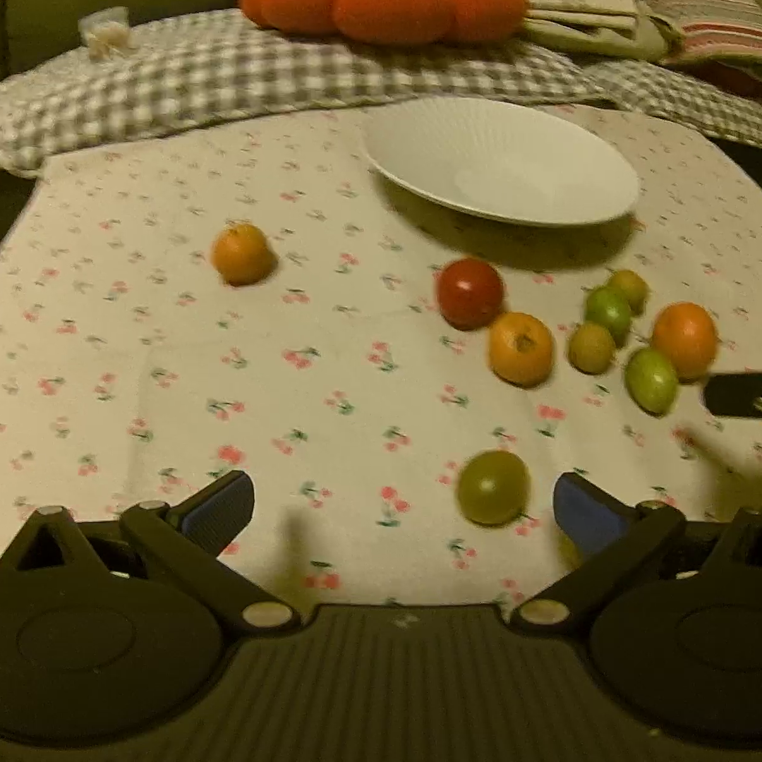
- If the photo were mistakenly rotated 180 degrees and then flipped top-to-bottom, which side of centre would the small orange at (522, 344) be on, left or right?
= left
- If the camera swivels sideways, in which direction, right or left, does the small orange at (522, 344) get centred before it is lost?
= right
